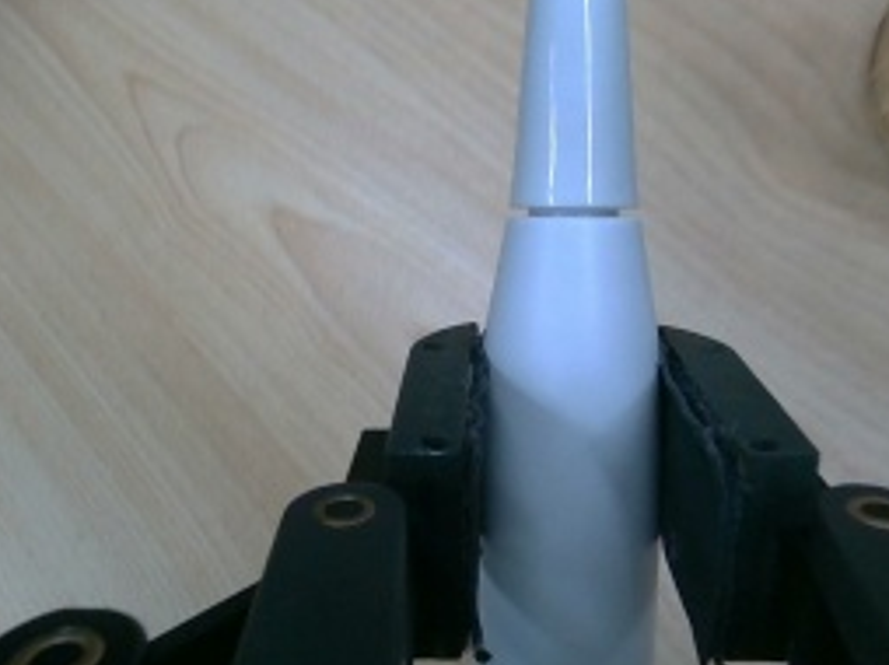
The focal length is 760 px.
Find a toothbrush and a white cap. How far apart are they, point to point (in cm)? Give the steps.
Toothbrush: pixel (568, 327), depth ≈ 8.8 cm
White cap: pixel (575, 124), depth ≈ 8.8 cm
Offset in the image plane ≈ 2.4 cm
Depth offset = 8.8 - 8.8 = 0.0 cm
Total distance = sqrt(offset in the image plane^2 + depth offset^2) = sqrt(2.4^2 + 0.0^2) = 2.4 cm
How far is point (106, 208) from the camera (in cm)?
21.8
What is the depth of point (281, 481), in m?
0.187
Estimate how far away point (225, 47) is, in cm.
23.2
